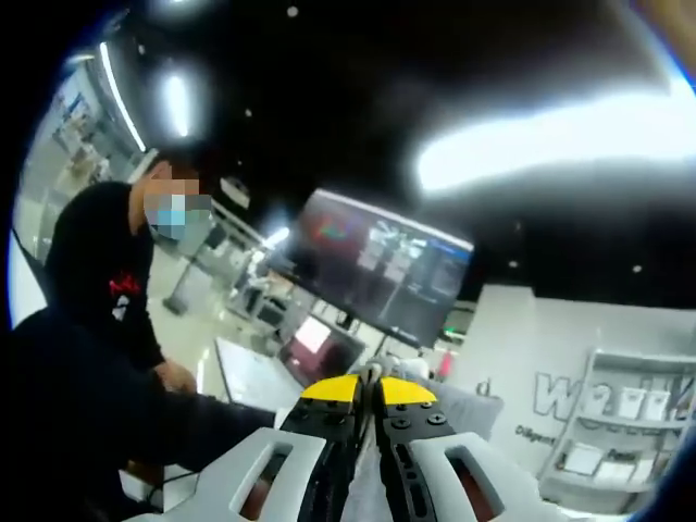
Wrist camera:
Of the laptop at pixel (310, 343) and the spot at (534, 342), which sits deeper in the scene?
spot at (534, 342)
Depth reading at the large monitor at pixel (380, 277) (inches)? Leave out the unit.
26.4
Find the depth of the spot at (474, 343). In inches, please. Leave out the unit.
103.6
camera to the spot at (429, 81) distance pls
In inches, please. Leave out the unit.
47.1
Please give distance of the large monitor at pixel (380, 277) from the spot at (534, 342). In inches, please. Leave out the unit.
102.8
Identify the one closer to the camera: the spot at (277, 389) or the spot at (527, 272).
spot at (277, 389)
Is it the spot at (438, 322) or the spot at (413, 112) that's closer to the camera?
spot at (438, 322)
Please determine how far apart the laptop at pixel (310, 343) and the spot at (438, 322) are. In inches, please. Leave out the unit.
16.3
